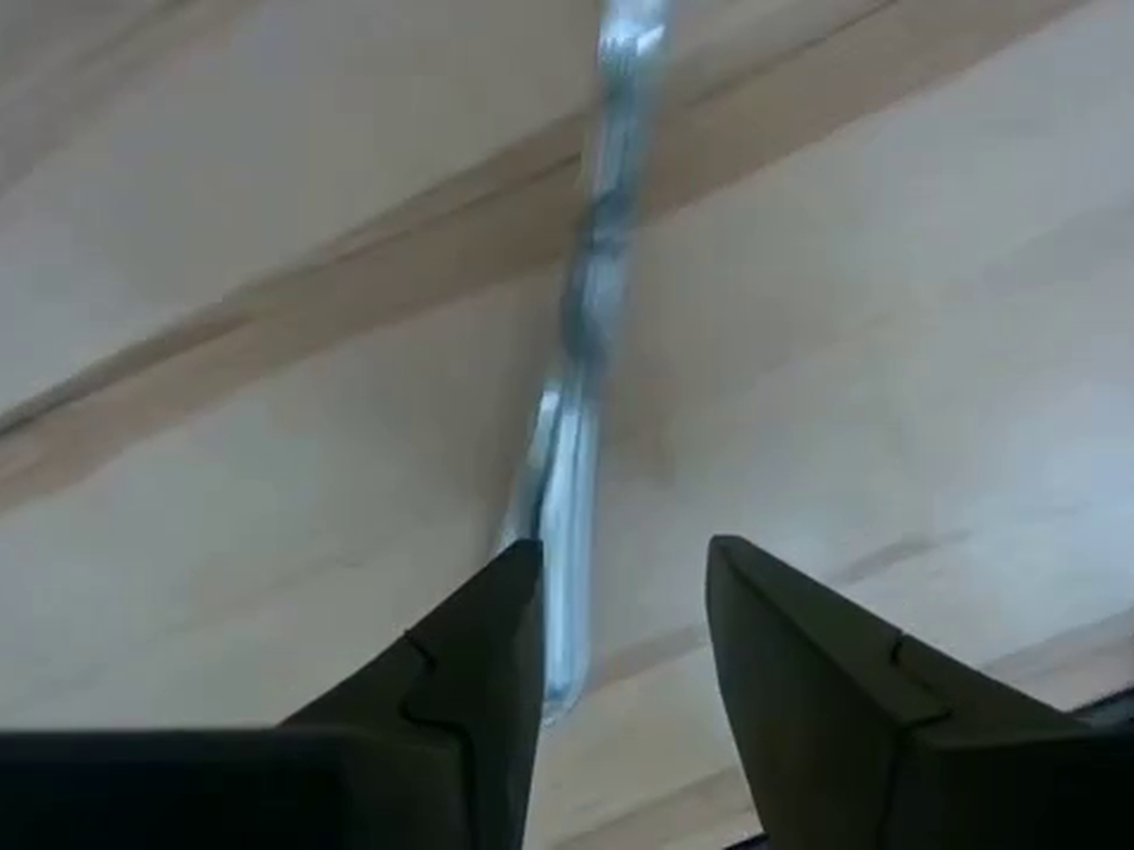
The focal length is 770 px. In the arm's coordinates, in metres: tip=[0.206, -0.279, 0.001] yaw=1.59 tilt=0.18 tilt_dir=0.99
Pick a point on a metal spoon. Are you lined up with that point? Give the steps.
Metal spoon: at (582, 355)
Where the gripper would land: (614, 506)
Error right in the image ~ -0.005 m
Error up in the image ~ 0.027 m
Image right, in the arm's axes = (cos(yaw), sin(yaw)) = (cos(1.59), sin(1.59)) = (-0.019, 1.000)
Image up, in the arm's axes = (-sin(yaw), cos(yaw)) = (-1.000, -0.019)
Move = error right * image right + error up * image up = -0.005 * (-0.019, 1.000) + 0.027 * (-1.000, -0.019) = (-0.027, -0.006) m
New position = tip + move = (0.206, -0.279) + (-0.027, -0.006) = (0.179, -0.285) m
Distance to move = sqrt((-0.027)**2 + (-0.006)**2) = 0.028 m
Lined up (within 0.02 m)? 0.028 >= 0.02, so no
